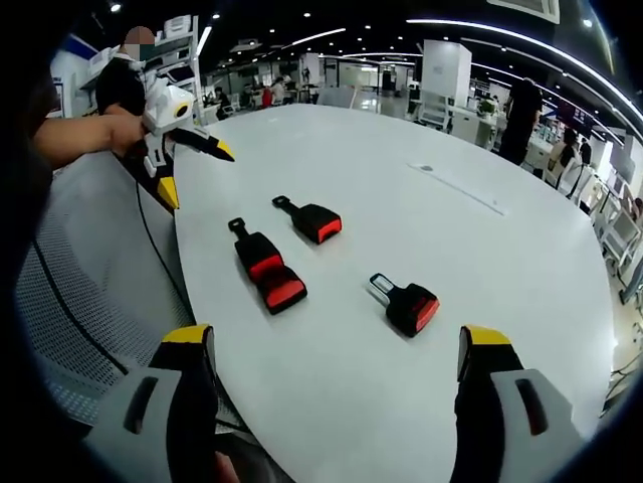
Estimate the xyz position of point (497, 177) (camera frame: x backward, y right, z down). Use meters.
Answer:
(-0.606, 0.659, -0.246)

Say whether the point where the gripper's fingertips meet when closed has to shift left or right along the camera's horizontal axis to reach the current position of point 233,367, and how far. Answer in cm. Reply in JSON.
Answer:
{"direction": "left", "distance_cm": 10.7}

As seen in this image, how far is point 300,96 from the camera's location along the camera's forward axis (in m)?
3.514

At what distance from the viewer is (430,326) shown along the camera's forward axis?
226 mm

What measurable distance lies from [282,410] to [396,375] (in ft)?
0.399

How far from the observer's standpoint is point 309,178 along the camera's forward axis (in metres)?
0.509

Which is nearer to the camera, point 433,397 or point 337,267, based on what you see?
point 433,397

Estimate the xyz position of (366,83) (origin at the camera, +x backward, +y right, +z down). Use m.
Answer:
(-4.412, 1.009, -4.139)

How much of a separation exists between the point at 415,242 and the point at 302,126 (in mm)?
846

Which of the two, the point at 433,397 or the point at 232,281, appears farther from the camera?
the point at 232,281

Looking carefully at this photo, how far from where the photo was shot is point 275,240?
0.341 metres

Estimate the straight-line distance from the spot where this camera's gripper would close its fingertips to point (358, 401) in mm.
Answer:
108

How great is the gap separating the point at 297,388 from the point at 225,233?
285 millimetres

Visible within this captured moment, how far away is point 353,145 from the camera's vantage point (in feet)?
2.295

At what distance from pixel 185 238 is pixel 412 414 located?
1.452ft

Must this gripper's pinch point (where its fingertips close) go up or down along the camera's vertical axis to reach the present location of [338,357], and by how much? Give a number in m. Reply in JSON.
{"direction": "down", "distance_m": 0.062}

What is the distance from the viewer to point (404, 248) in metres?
0.331

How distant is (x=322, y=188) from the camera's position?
1.536 feet

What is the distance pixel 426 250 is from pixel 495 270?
0.464 ft

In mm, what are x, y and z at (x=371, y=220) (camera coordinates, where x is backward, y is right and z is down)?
(-383, 79, -37)

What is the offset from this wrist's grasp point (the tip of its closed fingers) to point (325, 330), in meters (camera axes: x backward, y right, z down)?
(-0.104, -0.007, 0.040)

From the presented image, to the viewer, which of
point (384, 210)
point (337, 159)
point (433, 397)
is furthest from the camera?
point (337, 159)

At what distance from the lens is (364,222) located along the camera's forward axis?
379mm

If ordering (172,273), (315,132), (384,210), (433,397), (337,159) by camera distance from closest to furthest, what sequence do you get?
(433,397) < (172,273) < (384,210) < (337,159) < (315,132)

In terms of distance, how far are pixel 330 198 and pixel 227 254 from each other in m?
0.233

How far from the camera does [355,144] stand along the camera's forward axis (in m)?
0.711
